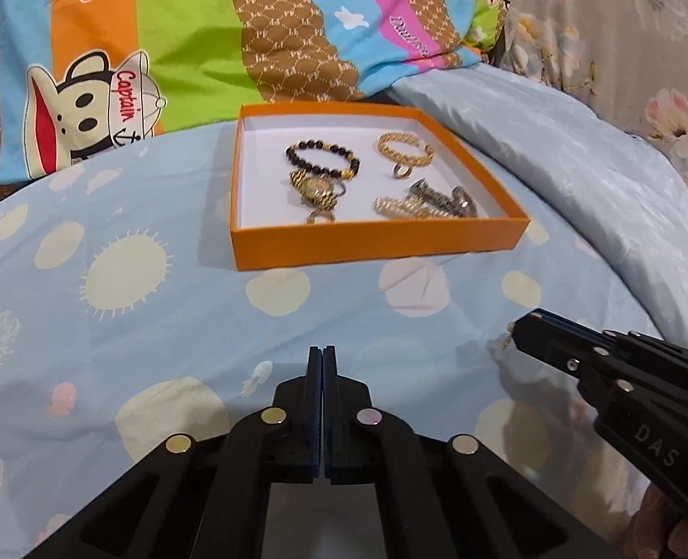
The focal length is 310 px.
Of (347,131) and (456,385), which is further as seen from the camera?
(347,131)

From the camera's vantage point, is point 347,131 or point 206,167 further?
point 347,131

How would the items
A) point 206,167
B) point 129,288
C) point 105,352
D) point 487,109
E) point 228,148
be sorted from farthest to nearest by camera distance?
point 487,109, point 228,148, point 206,167, point 129,288, point 105,352

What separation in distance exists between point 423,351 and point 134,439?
14.7 centimetres

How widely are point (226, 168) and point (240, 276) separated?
0.122 m

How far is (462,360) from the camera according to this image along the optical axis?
15.2 centimetres

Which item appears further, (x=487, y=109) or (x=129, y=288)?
(x=487, y=109)

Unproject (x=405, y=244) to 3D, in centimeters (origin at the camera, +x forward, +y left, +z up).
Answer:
(18.4, -3.7, 2.1)

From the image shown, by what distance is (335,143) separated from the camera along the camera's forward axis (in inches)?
11.27

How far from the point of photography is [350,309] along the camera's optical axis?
0.163m

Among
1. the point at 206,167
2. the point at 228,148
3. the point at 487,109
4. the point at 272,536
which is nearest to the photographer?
the point at 272,536

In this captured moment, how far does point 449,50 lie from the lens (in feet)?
1.664

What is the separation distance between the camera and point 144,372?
0.122m

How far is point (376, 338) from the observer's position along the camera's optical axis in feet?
0.505

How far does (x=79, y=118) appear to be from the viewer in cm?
23.2

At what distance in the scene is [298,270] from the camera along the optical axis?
0.574 feet

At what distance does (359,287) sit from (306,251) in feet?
0.116

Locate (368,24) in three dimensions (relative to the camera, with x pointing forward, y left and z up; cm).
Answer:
(40.6, -5.3, 44.6)

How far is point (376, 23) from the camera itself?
41.8 cm

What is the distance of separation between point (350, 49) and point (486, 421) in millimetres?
504

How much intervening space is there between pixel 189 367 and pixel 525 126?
0.491m

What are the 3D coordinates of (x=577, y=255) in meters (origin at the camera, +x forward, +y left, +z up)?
(0.231, -0.222, 0.021)

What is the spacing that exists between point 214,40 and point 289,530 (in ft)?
1.645
